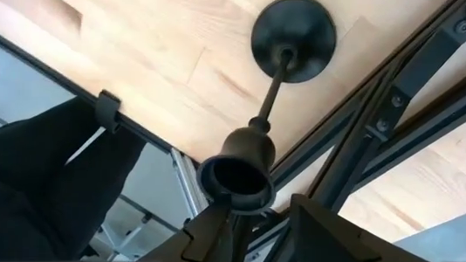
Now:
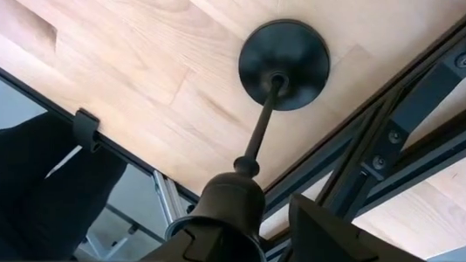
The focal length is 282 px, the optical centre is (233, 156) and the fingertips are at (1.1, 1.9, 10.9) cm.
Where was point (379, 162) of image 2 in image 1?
[382, 124]
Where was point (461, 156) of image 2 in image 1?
[462, 121]
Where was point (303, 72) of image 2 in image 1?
[310, 46]
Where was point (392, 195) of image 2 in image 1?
[395, 163]
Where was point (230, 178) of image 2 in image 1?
[246, 131]
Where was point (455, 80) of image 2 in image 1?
[454, 46]
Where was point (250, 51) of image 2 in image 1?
[261, 27]
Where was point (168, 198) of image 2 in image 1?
[186, 174]
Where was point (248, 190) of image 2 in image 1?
[262, 139]
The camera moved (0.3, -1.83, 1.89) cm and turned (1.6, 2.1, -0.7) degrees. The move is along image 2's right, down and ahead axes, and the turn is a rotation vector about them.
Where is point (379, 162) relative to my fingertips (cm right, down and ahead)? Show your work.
Match in image 1: (382, 124)
Lens distortion: small
With the camera's turn undone = (382, 124) rotated by (-1.6, -2.1, 0.7) degrees = (369, 134)
Disparity in y = 134 - 162 = -28 px
Pixels from centre = 134 - 156 = -22 px
Depth = (focal length * move down - pixels from centre * move ahead) / disparity = (282 * (-1.83) - (-22) * 1.89) / (-28) = (-516.06 - (-41.58)) / (-28) = -474.48 / (-28) = 16.9 cm
Right of the camera = (x - centre x) * depth / focal length = (379 - 233) * 16.9 / 282 = 8.7 cm
Down from the camera = (y - centre y) * depth / focal length = (162 - 156) * 16.9 / 282 = 0.4 cm
From the fingertips = (right, down, depth) - fingertips = (8.7, 0.4, 16.9) - (1.1, 1.9, 10.9) = (7.6, -1.5, 6.0) cm
Between the fingers? no
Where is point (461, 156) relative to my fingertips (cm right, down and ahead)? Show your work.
Match in image 1: (462, 121)
Lens distortion: small
With the camera's turn undone = (462, 121) rotated by (-1.6, -2.1, 0.7) degrees = (445, 132)
Disparity in y = 132 - 156 = -24 px
Pixels from centre = 132 - 156 = -24 px
Depth = (focal length * move down - pixels from centre * move ahead) / disparity = (282 * (-1.83) - (-24) * 1.89) / (-24) = (-516.06 - (-45.36)) / (-24) = -470.7 / (-24) = 19.6 cm
Right of the camera: about 16.0 cm
Down from the camera: about 0.0 cm
From the fingertips = (right, down, depth) - fingertips = (16.0, 0.0, 19.6) - (1.1, 1.9, 10.9) = (14.9, -1.9, 8.7) cm
Between the fingers? no
